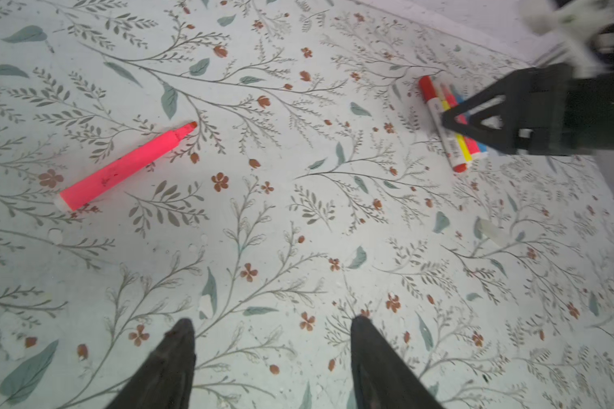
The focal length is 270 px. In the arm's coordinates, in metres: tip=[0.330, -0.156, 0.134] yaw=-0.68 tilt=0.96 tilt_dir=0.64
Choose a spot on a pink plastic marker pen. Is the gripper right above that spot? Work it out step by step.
Pink plastic marker pen: pixel (81, 193)
Spot straight below the gripper: (216, 325)
Offset right in the image ≈ -0.106 m
Offset up in the image ≈ 0.082 m
Image right, in the arm's axes = (cos(yaw), sin(yaw)) = (cos(-0.68), sin(-0.68)) = (0.778, -0.629)
Image up, in the arm's axes = (-sin(yaw), cos(yaw)) = (0.629, 0.778)
Move = offset right · image right + offset up · image up = -0.106 · (0.778, -0.629) + 0.082 · (0.629, 0.778) = (-0.031, 0.130) m
Goal = tip + move = (0.330, -0.156) + (-0.031, 0.130) = (0.299, -0.026) m
Distance to move = √((-0.031)² + 0.130²) = 0.134 m
Lined up (within 0.02 m)? 0.134 ≥ 0.02, so no
